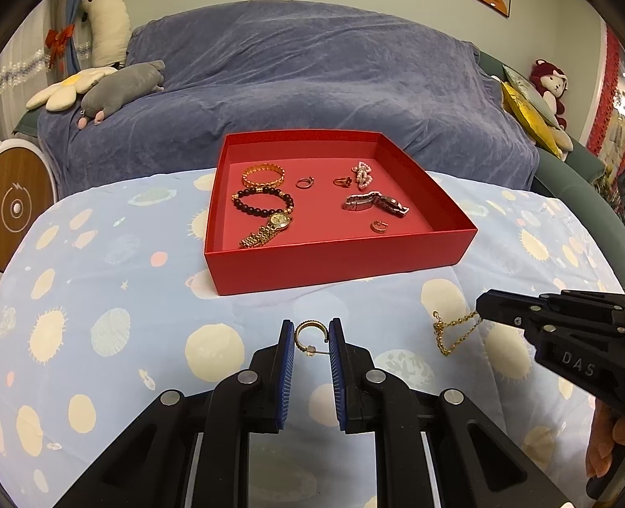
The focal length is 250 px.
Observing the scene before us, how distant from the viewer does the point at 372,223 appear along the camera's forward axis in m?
0.273

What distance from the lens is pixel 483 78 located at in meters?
0.998

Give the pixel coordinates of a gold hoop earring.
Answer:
(307, 337)

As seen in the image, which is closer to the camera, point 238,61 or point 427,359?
point 427,359

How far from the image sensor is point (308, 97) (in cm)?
71.3

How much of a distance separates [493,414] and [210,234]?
27.1cm

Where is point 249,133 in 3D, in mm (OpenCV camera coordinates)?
(-90, -173, 328)

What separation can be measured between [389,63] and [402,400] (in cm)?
134.0

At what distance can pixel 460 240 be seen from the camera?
0.215 m

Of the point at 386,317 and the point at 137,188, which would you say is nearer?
the point at 386,317

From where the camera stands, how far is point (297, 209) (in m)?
0.286

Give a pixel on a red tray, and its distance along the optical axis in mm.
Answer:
[333, 262], 197 mm

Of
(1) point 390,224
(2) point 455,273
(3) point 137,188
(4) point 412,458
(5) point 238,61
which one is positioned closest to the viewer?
(4) point 412,458

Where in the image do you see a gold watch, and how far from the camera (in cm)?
[268,230], 24.8 cm

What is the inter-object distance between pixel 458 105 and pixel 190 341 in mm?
1310

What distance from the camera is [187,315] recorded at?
0.183m

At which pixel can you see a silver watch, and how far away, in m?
(372, 199), 0.294 m

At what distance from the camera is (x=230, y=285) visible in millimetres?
191

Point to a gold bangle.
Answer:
[264, 175]

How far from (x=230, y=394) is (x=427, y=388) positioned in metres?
0.151

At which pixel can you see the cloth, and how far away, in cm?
(106, 318), 16.7 cm

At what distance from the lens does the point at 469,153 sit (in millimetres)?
799

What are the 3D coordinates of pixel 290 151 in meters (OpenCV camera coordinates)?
(-0.033, -0.155, 0.363)
